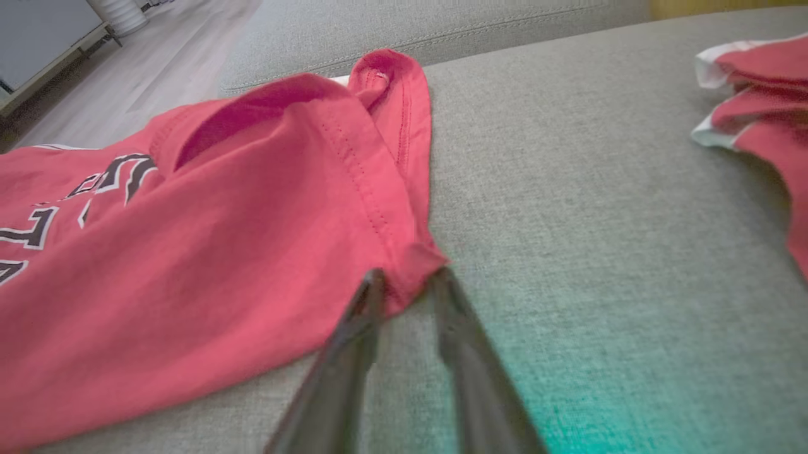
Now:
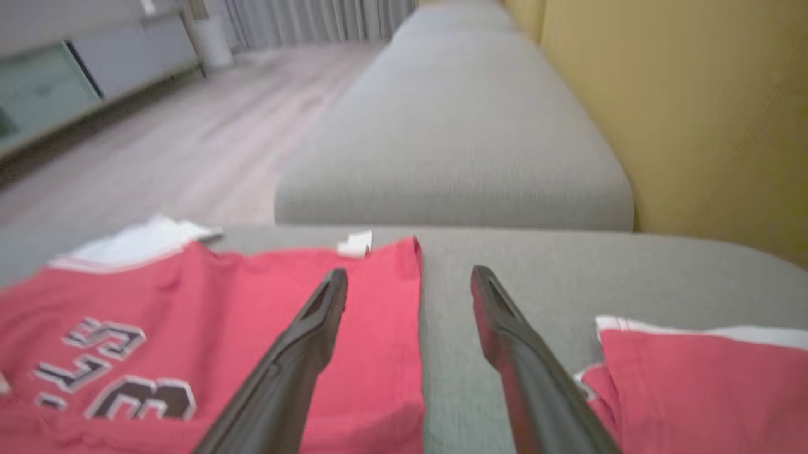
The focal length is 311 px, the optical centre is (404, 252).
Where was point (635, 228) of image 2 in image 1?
hidden
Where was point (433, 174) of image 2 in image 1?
[405, 20]
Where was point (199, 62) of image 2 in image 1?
[109, 30]
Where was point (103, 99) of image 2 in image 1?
[14, 94]
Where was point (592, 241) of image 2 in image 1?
[633, 25]
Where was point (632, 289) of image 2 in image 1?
[711, 47]
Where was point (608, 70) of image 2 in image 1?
out of view
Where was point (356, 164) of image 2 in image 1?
[305, 35]
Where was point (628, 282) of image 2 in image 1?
[701, 43]
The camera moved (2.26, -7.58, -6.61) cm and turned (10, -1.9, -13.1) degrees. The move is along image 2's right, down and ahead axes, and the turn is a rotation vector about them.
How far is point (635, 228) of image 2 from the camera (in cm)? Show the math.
In image 1: hidden, so can't triangulate
Depth ≈ 45.3 cm
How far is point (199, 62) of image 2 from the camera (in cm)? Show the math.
In image 1: (109, 30)
Lens distortion: too large to triangulate
Depth ≈ 238.8 cm
